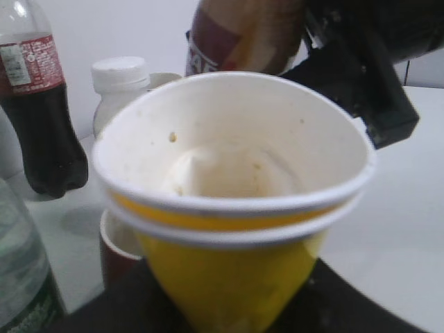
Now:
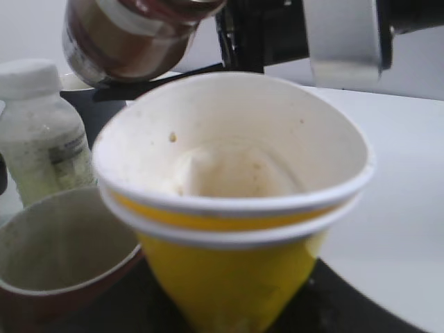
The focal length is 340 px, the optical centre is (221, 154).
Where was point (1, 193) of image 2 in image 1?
[82, 184]
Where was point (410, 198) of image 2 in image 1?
out of view
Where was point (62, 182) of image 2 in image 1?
hidden
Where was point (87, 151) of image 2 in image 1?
hidden
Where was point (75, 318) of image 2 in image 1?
on the gripper
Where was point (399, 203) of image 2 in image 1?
out of view
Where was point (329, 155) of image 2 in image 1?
moved
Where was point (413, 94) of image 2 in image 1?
out of view
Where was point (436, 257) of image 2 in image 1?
out of view
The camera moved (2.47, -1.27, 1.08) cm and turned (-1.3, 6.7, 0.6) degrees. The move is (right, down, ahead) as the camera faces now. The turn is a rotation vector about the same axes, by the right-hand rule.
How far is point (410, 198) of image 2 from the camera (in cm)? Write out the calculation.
In image 1: out of view, so can't triangulate
Estimated depth ≈ 32.4 cm
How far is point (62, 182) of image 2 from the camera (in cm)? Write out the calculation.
In image 1: hidden, so can't triangulate
Estimated depth ≈ 24.5 cm
